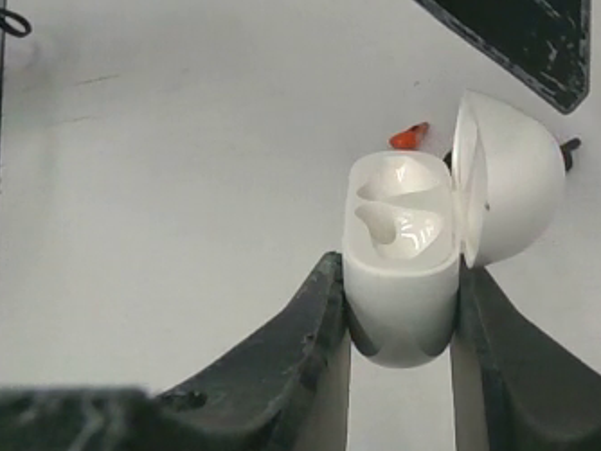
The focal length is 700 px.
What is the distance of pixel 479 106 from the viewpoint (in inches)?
4.91

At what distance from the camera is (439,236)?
0.397 ft

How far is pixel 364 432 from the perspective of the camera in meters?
0.314

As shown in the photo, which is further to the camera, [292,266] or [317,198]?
[317,198]

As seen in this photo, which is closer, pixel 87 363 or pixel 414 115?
pixel 87 363

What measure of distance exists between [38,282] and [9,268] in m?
0.022

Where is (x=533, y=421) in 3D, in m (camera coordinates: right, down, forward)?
(0.022, 0.018, 0.064)

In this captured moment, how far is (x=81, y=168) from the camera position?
45.4 centimetres

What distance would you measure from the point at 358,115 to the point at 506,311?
0.362m

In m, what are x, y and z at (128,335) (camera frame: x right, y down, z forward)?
(-0.083, 0.054, 0.367)

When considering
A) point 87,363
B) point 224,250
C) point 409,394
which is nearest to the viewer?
point 409,394

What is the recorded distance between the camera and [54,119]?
49.0 cm

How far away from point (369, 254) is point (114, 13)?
0.513 metres

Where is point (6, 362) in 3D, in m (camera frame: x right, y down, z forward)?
(-0.140, 0.065, 0.366)

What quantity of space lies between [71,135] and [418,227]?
39.5 cm

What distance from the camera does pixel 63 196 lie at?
439 mm

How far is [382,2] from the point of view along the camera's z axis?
0.551m

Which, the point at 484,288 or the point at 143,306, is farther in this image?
the point at 143,306

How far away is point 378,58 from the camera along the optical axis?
19.71 inches

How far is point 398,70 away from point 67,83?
23.3 cm

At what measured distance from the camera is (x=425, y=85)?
0.474 m

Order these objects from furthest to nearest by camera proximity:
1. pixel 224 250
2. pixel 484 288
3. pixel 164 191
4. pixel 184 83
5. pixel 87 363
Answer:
pixel 184 83
pixel 164 191
pixel 224 250
pixel 87 363
pixel 484 288

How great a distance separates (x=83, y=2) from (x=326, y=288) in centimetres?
53.5
